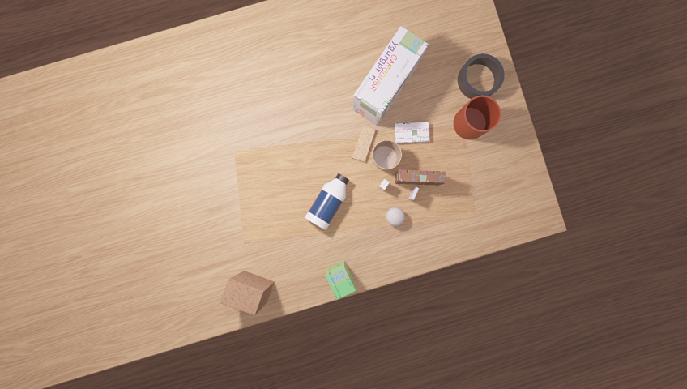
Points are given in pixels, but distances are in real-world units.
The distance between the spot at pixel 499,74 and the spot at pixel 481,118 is 10.5 cm.
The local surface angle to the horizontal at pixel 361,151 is 0 deg.
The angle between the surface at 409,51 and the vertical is 90 deg.
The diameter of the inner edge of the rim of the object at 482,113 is 7.1 cm.
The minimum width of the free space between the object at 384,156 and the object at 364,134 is 1.2 cm.
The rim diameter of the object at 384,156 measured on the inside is 6.2 cm.
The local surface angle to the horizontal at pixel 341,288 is 0 deg.
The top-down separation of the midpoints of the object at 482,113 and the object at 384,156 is 21.4 cm.
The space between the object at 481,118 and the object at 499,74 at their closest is 1.7 cm.
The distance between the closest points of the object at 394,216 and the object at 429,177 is 5.5 cm.
